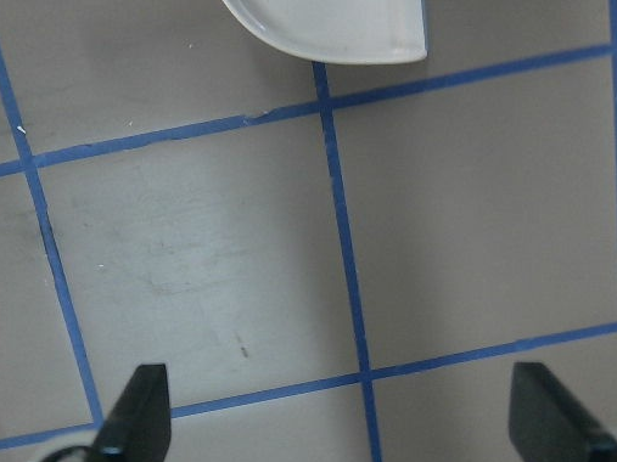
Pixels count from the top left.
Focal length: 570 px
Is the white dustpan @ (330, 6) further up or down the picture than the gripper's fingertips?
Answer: Up
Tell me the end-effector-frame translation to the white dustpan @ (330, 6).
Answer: Right by 0.2 inches, up by 6.2 inches, forward by 12.3 inches
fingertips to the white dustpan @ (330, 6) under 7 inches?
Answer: Nope
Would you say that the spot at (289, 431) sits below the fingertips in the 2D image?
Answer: Yep
